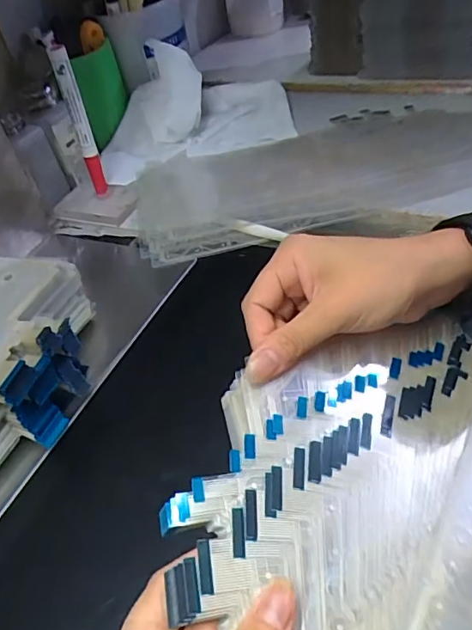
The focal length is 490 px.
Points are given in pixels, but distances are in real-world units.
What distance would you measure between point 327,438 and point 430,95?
0.497 metres

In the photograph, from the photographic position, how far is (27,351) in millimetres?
317

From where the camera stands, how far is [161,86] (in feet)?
1.862

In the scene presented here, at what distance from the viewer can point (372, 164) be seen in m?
0.507

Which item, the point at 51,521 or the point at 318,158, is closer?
the point at 51,521

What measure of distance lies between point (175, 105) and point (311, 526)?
0.494 m

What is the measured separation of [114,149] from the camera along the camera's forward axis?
597mm

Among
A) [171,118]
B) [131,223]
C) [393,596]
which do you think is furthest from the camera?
[171,118]

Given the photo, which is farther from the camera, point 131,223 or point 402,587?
point 131,223

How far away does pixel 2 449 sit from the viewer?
30.3 centimetres

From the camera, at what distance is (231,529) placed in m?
0.219

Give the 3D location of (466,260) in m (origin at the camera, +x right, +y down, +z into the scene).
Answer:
(0.123, -0.029, 0.261)

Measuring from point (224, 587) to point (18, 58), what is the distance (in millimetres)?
578

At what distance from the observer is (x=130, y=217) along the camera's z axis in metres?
0.497

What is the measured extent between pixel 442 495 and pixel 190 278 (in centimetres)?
25.9

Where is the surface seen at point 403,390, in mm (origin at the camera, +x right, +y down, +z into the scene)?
(93, 42, 273)

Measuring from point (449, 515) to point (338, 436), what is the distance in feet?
0.199

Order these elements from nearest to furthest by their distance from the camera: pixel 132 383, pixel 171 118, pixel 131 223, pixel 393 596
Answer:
pixel 393 596
pixel 132 383
pixel 131 223
pixel 171 118

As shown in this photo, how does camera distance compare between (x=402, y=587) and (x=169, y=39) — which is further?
(x=169, y=39)

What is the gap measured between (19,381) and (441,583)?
243 millimetres

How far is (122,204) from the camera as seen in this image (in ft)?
1.668

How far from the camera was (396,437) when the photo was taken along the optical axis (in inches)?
10.02

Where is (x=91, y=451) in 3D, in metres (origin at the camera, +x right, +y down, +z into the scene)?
(-0.100, 0.095, 0.343)
